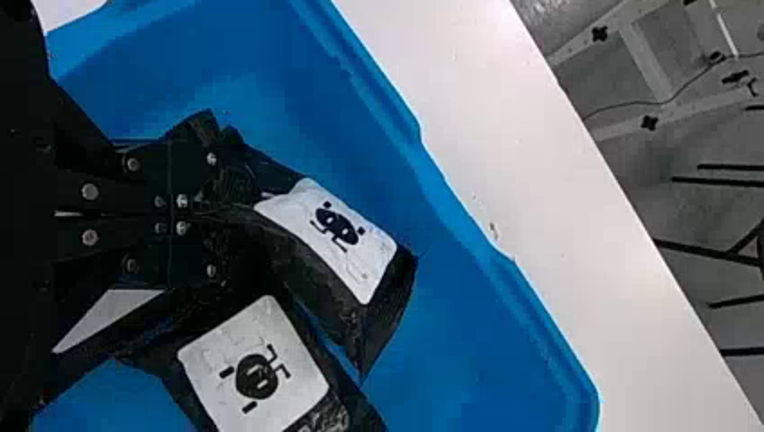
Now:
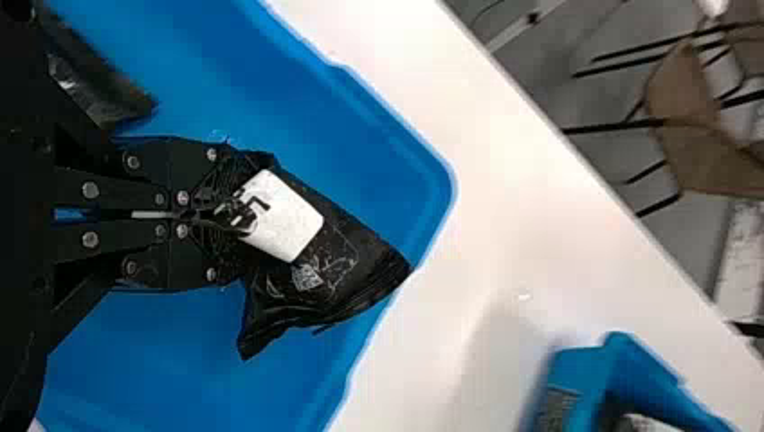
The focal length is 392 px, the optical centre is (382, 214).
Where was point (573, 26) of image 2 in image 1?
[683, 128]
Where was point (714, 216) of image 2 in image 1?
out of view
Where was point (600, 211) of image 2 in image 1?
[730, 415]
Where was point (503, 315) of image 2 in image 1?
out of view
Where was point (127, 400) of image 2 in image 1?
out of view
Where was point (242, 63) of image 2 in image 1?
[390, 219]
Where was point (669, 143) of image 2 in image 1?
out of view
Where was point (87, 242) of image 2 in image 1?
on the gripper
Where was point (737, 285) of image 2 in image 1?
out of view
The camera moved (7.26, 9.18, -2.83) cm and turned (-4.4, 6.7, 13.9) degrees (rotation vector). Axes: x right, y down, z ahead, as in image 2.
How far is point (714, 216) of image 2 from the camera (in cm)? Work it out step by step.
In image 1: out of view, so can't triangulate
Estimated depth ≈ 212.4 cm
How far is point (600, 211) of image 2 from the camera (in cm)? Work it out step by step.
In image 1: (730, 415)
Lens distortion: small
Corrected for the turn = (730, 415) rotated by (4.4, -6.7, -13.9) degrees = (677, 290)
Shift in y = 290 - 211 = 79 px
Pixels from centre = 290 - 214 = 76 px
Depth = (focal length × move down - pixels from centre × move ahead) / shift = (392 × 9.18 - 76 × (-2.83)) / 79 = (3598.56 - (-215.08)) / 79 = 3813.64 / 79 = 48.3 cm
